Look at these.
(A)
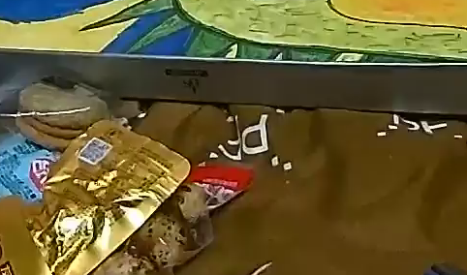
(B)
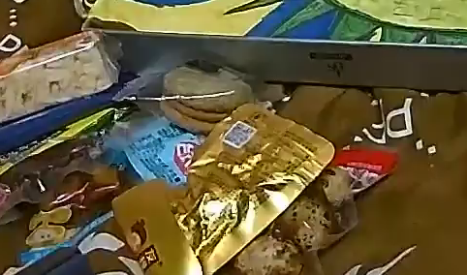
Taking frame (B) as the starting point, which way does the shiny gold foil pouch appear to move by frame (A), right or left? left
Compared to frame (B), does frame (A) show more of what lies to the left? no
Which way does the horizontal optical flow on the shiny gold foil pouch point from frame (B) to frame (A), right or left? left
